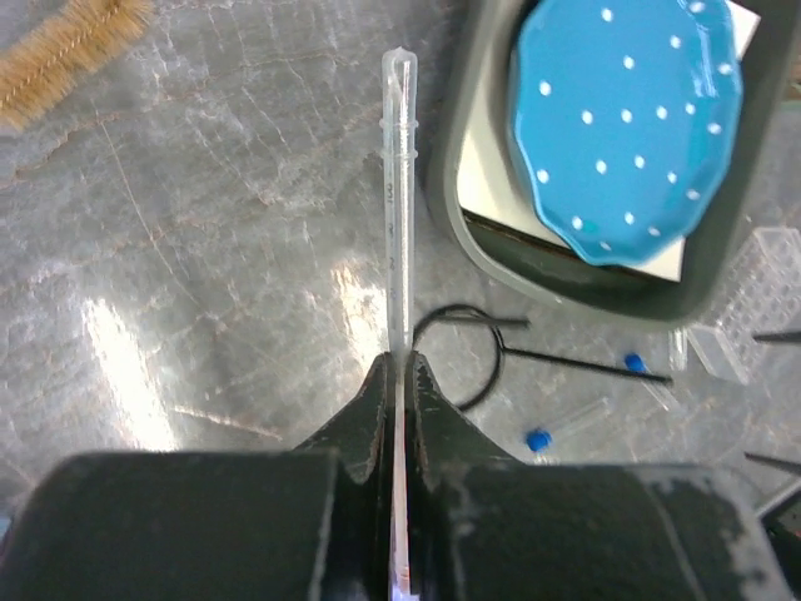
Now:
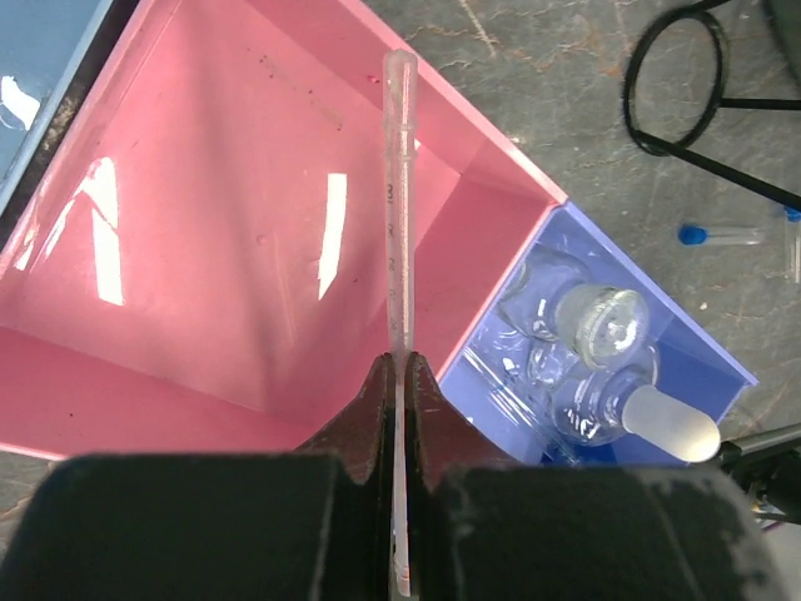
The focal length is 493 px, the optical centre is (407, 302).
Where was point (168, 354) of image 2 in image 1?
out of view
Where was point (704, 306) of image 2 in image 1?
hidden
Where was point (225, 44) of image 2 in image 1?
hidden
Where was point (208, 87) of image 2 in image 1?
hidden
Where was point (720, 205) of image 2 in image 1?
[556, 402]
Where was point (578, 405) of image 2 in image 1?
out of view
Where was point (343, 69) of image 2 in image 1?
hidden
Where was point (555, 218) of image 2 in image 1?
hidden
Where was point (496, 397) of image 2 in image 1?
out of view
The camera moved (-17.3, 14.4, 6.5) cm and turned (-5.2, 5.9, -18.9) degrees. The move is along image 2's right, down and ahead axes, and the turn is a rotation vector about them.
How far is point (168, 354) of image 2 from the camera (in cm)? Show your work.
Match in image 1: out of view, so can't triangulate
Depth ≈ 22.3 cm
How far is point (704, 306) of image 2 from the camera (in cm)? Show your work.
Match in image 1: hidden, so can't triangulate
Depth ≈ 39.0 cm
